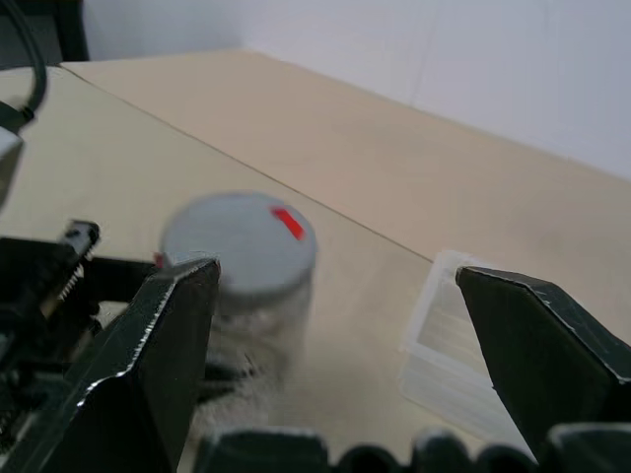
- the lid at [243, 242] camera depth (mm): 124
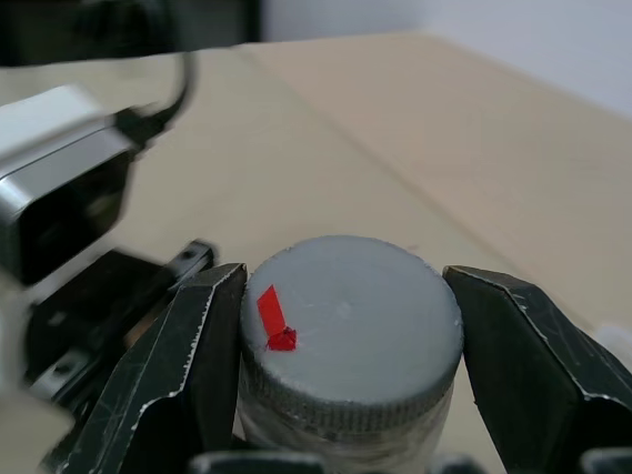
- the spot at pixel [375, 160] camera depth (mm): 425
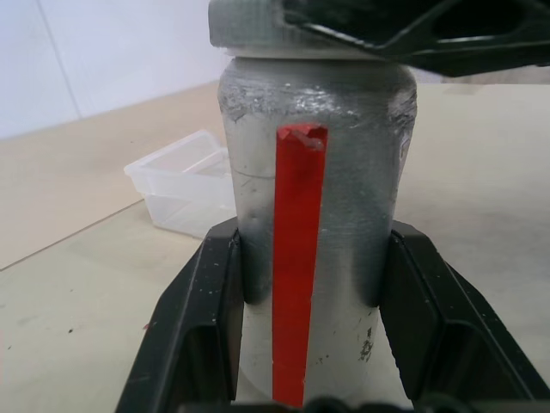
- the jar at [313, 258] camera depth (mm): 71
